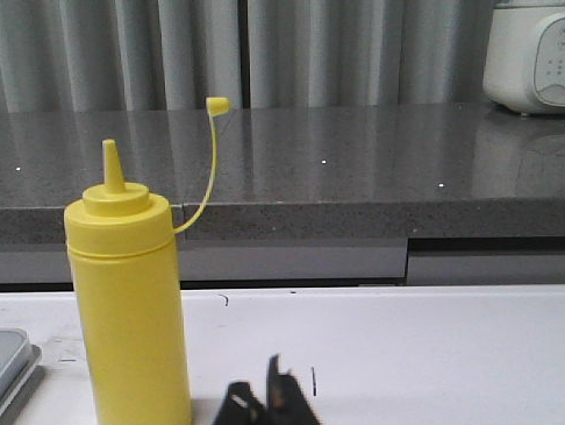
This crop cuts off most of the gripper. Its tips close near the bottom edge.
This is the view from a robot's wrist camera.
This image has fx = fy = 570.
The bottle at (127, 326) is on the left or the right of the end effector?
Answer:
I'd say left.
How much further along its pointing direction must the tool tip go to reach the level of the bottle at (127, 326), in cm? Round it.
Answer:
Around 20 centimetres forward.
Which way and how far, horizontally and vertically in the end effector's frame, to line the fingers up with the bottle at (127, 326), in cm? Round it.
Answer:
Shift 8 centimetres left and 8 centimetres down.
